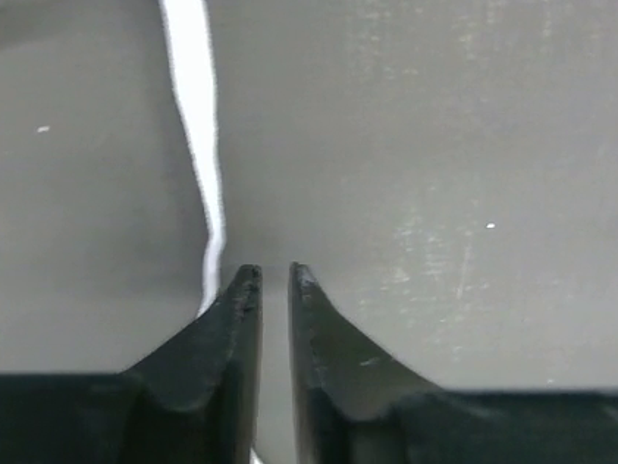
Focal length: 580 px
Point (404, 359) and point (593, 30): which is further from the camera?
point (404, 359)

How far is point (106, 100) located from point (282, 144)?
about 5.0 centimeters

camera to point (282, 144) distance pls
about 15.8 centimeters

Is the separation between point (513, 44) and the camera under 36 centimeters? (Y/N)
Y

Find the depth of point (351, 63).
about 15.1 centimeters

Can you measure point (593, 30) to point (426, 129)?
about 4.9 centimeters

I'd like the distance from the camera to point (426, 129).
about 15.8 centimeters

